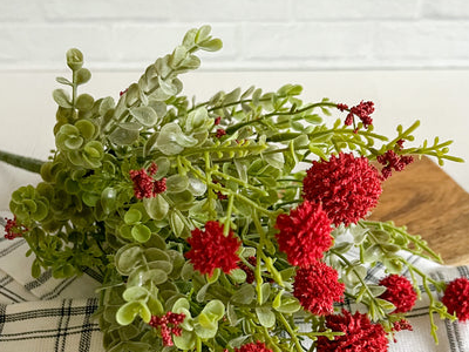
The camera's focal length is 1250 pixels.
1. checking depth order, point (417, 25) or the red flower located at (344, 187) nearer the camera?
The closer one is the red flower located at (344, 187).
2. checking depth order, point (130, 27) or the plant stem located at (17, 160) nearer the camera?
The closer one is the plant stem located at (17, 160).
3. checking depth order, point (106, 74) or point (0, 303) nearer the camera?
The closer one is point (0, 303).
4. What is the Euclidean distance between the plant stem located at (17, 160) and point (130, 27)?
30.6 cm
